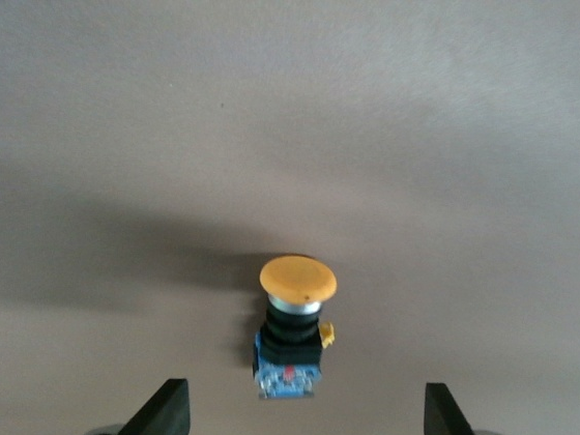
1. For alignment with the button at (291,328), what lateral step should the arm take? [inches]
Left 0.4 inches.
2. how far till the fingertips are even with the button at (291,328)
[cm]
Around 3.7 centimetres.
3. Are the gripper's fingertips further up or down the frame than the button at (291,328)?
Down.
